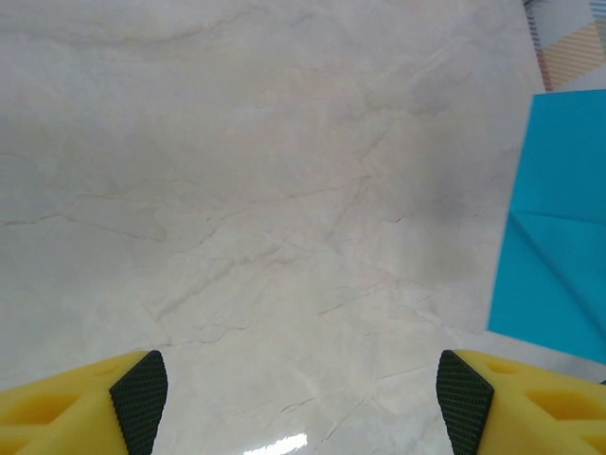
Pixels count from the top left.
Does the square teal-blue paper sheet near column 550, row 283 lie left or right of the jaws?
Right
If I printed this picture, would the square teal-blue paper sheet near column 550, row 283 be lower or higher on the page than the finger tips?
Higher
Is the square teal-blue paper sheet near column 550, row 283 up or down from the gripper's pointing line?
Down
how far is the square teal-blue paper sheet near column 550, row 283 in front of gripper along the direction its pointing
About 15.8 cm
